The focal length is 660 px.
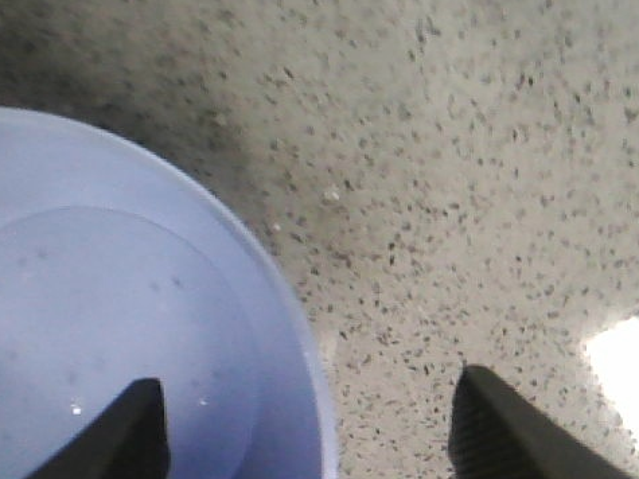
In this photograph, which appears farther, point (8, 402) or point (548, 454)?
point (8, 402)

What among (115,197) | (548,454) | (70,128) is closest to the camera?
(548,454)

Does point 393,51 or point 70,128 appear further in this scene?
point 393,51

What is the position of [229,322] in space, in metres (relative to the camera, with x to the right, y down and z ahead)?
(-0.027, 0.025, 0.197)

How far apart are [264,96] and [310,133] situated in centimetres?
1.8

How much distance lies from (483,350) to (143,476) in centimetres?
13.3

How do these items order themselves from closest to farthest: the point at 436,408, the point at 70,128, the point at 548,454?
1. the point at 548,454
2. the point at 70,128
3. the point at 436,408

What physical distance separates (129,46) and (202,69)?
0.023 meters

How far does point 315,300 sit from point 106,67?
3.76 inches

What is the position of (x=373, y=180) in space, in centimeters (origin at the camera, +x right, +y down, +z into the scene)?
(1.7, -1.8, 20.3)

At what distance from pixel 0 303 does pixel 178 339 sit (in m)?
0.054

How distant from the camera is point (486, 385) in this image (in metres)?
0.105

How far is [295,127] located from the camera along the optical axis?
202 mm

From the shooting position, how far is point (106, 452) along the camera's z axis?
8.6 centimetres

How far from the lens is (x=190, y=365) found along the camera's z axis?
20.1 cm

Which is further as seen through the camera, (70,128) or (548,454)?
(70,128)

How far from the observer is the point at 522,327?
20.6 centimetres

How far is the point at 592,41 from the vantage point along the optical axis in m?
0.198

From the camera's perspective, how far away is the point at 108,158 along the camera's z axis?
0.160 meters

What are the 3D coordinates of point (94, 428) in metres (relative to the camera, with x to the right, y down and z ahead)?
(-0.032, 0.027, 0.094)

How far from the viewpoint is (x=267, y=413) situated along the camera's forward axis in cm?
19.4

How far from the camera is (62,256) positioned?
0.198m
